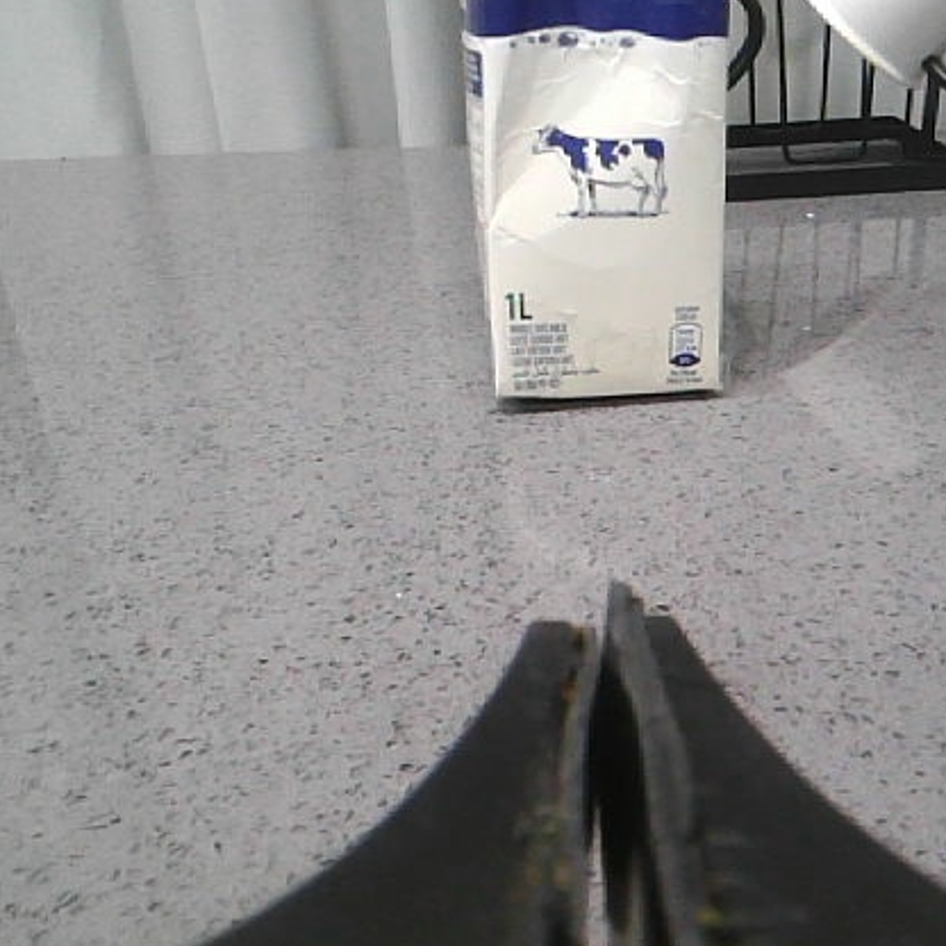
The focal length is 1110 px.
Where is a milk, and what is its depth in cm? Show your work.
Location: (592, 35)
Edges: (471, 168), (724, 168)
Size in the image = 724 − 471 = 253 px
True size ≈ 7.4 cm
Depth = focal length × true size / size in the image = 1110 × 7.4 / 253 = 32.5 cm
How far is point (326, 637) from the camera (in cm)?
25.4
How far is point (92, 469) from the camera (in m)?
0.336
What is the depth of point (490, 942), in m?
0.062
